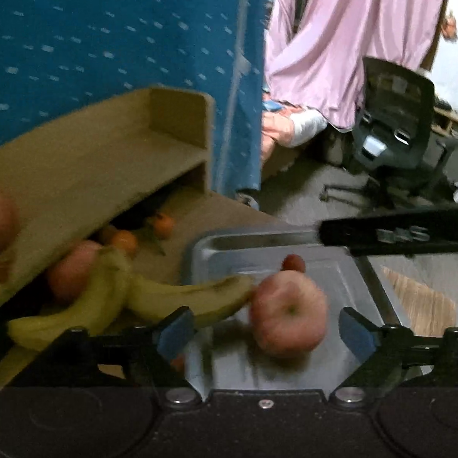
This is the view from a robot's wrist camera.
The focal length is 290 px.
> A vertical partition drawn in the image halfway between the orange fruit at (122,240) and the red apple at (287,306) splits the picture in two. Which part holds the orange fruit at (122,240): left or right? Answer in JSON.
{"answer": "left"}
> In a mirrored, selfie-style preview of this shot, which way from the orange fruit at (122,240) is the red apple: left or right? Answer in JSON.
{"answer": "left"}
